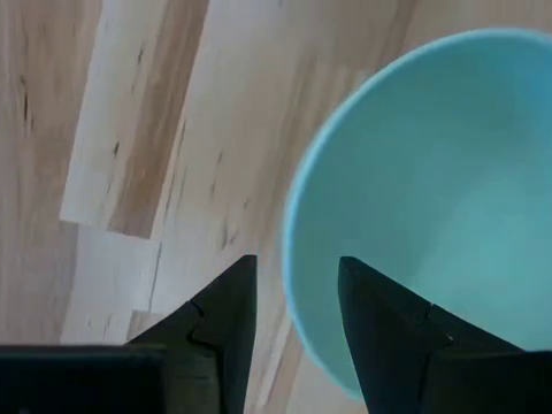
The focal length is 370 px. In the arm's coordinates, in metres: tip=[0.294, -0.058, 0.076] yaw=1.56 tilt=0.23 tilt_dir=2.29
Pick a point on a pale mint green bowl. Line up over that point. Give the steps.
Pale mint green bowl: pixel (466, 178)
Where the gripper would land: (260, 211)
Error right in the image ≈ 0.110 m
Error up in the image ≈ 0.017 m
Image right, in the arm's axes = (cos(yaw), sin(yaw)) = (cos(1.56), sin(1.56)) = (0.011, 1.000)
Image up, in the arm's axes = (-sin(yaw), cos(yaw)) = (-1.000, 0.011)
Move = error right · image right + error up · image up = 0.110 · (0.011, 1.000) + 0.017 · (-1.000, 0.011) = (-0.016, 0.110) m
Target = tip + move = (0.294, -0.058) + (-0.016, 0.110) = (0.278, 0.052) m
Distance to move = √((-0.016)² + 0.110²) = 0.111 m
Lined up before the move (within 0.02 m)? 0.111 ≥ 0.02, so no
